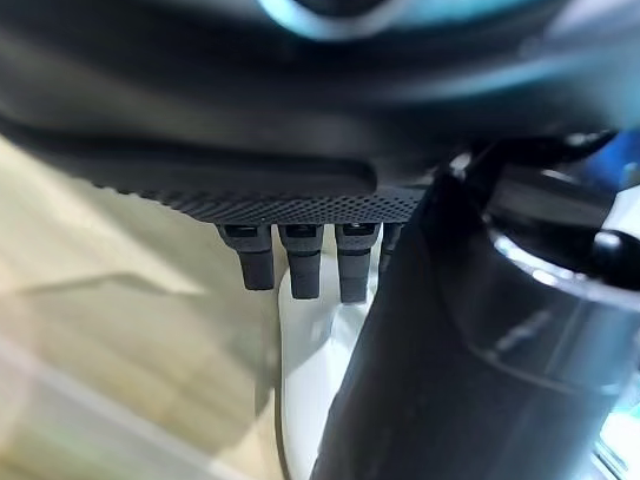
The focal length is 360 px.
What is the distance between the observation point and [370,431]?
0.222ft

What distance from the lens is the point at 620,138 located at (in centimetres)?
5.4

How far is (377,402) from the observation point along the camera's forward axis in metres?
0.067

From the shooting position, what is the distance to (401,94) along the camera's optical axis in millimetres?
49

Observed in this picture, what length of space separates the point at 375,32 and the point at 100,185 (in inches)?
2.11

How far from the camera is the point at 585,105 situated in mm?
50

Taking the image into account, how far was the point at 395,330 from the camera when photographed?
0.212 ft

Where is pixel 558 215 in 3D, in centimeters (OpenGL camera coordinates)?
(3.7, 0.4, -5.4)

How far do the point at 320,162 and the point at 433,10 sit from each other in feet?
0.083

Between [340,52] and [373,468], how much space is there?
0.072 m

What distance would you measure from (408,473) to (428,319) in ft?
0.099

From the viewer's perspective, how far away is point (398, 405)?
6.3 cm

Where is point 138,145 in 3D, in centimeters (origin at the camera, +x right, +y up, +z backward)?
(-2.9, 1.5, -6.0)

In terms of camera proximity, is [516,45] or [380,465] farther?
[380,465]

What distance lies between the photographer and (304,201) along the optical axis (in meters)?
0.084

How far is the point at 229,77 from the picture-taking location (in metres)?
0.049

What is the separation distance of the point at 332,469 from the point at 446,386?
0.037m

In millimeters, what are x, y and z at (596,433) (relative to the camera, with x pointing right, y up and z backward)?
(48, -33, -58)

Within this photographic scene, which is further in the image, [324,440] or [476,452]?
[324,440]
